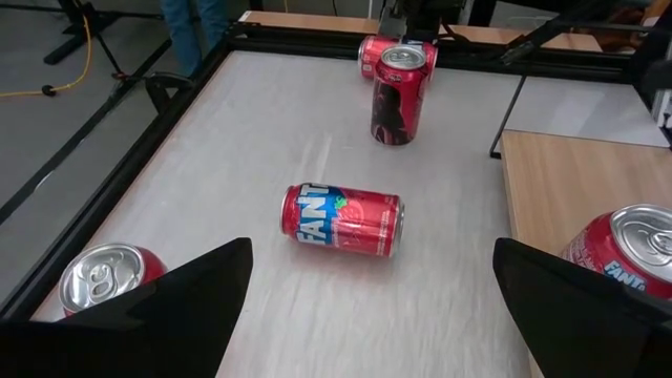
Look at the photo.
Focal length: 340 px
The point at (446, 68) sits 0.600 m from the camera.
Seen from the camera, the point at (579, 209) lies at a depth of 0.356 m.
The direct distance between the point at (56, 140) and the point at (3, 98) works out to 0.605 m.
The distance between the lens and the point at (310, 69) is 0.603 m.
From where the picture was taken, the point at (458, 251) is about 0.377 m away.
